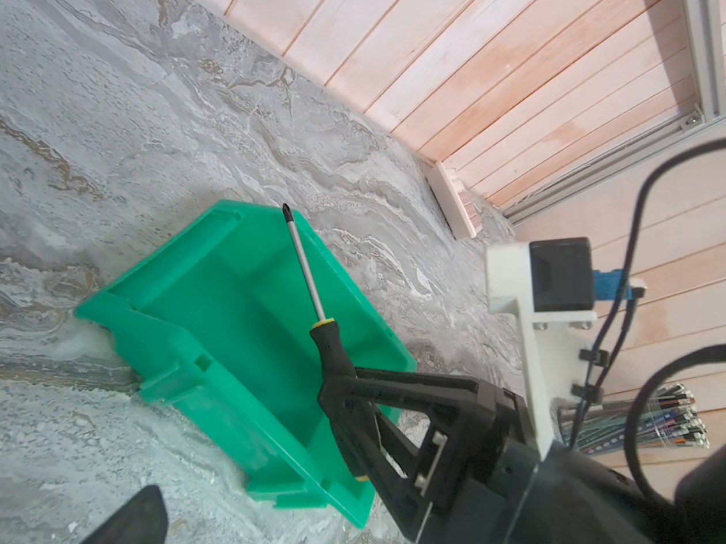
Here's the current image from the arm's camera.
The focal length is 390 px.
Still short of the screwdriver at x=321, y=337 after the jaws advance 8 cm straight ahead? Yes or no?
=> yes
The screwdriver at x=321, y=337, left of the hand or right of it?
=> left
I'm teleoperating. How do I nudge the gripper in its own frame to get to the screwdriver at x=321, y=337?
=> left 2.2 cm / down 3.8 cm / forward 11.3 cm
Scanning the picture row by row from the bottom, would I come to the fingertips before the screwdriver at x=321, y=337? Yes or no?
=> yes
